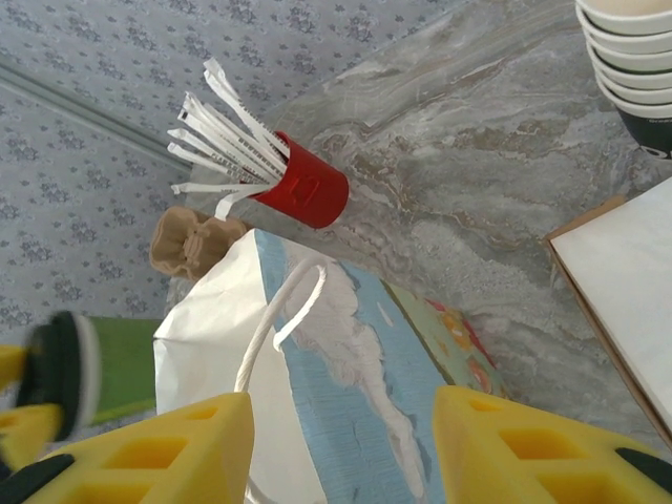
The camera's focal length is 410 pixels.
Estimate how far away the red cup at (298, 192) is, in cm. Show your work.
Real span: about 8.3 cm
Opposite edges: (288, 214), (316, 157)
Span in pixels = sqrt((316 - 288)^2 + (214 - 157)^2) = 64 px
Distance from the camera = focal length * real span / span in pixels = 410 * 8.3 / 64 = 53.2 cm
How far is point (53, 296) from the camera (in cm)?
73.2
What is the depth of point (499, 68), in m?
0.470
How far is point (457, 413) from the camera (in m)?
0.077
